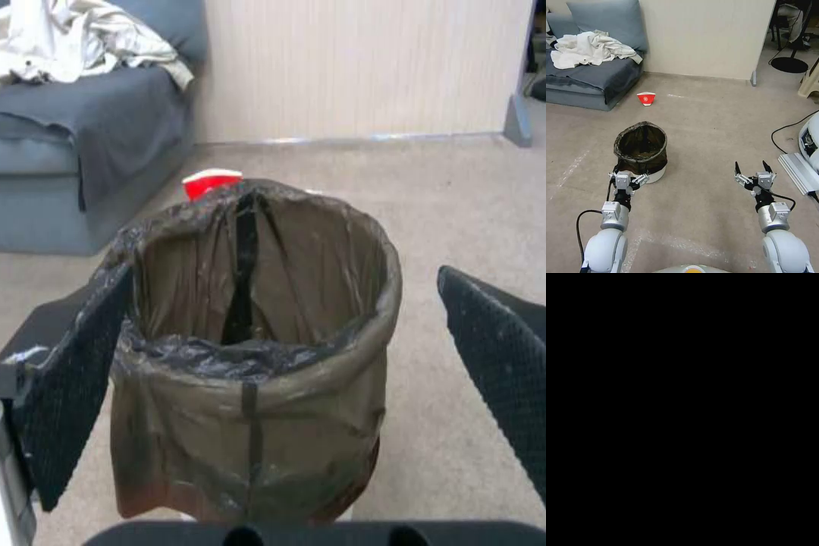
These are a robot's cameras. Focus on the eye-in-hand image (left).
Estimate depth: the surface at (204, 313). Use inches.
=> Maybe 16.8in.
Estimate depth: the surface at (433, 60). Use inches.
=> Maybe 52.5in.
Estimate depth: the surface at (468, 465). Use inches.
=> Maybe 18.1in.
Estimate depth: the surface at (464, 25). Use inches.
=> Maybe 50.8in.
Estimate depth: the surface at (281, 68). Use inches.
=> Maybe 54.3in.
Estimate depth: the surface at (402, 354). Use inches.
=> Maybe 23.8in.
